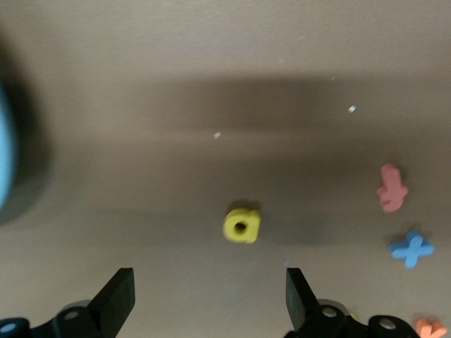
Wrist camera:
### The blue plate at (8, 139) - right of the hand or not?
no

